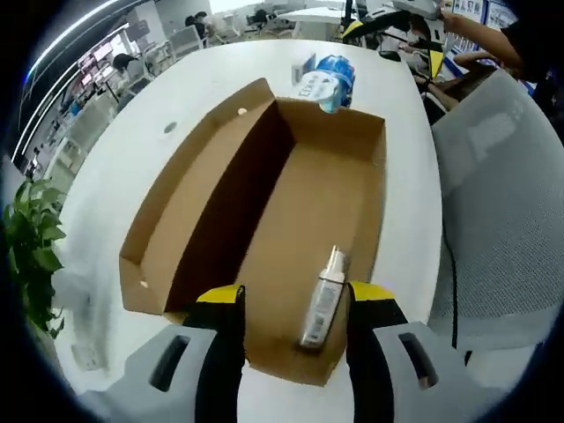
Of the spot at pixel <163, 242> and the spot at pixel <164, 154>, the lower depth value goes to the spot at pixel <163, 242>.
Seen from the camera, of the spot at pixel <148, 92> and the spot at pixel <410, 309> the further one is the spot at pixel <148, 92>.
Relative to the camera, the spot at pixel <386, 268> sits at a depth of 20.9 cm.
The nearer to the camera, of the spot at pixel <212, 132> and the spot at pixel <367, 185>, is the spot at pixel <367, 185>.
